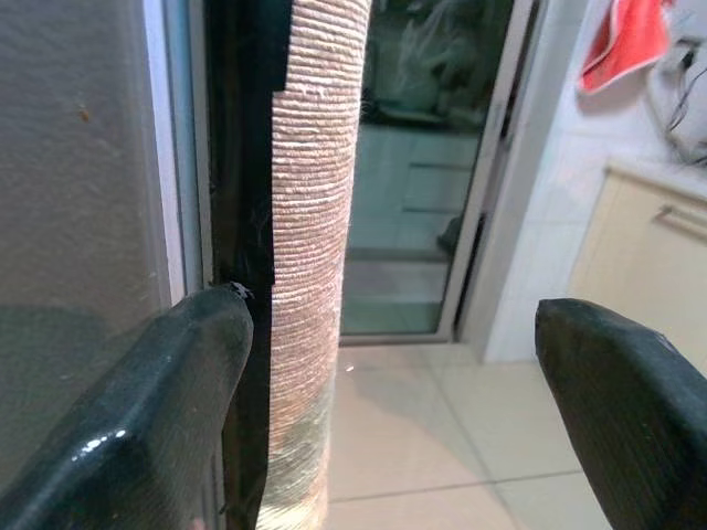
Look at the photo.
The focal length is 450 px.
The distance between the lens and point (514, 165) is 125.6 cm.
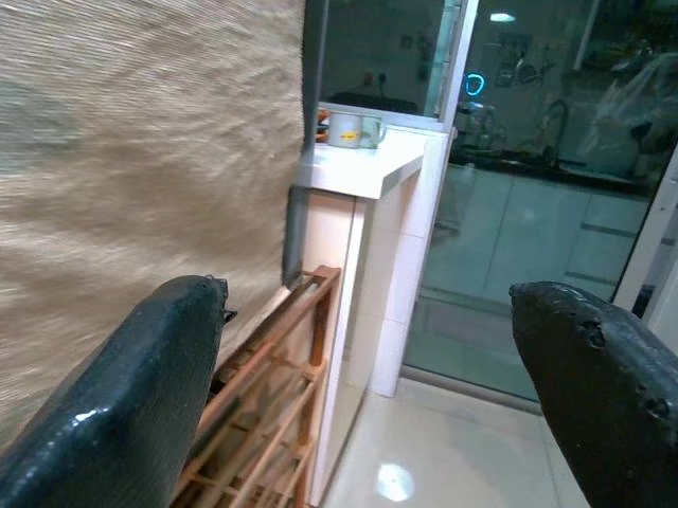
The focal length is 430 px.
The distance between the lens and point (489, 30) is 106.3 cm.
